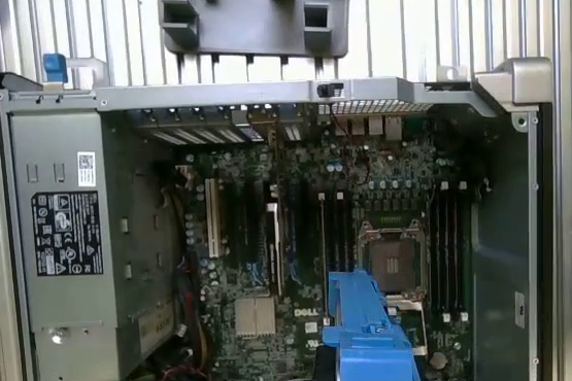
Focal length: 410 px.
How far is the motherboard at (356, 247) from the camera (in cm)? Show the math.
True size ≈ 32.6 cm
Opposite edges: (186, 248), (470, 247)
Size in the image = √((470 − 186)² + (248 − 247)²) = 284 px
Distance = focal length × true size / size in the image = 410 × 32.6 / 284 = 47.1 cm
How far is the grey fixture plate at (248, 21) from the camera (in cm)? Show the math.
True size ≈ 20.3 cm
Opposite edges: (161, 21), (347, 21)
Size in the image = 347 − 161 = 186 px
Distance = focal length × true size / size in the image = 410 × 20.3 / 186 = 44.7 cm
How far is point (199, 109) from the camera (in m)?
0.338
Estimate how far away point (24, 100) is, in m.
0.299
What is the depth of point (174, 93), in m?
0.302
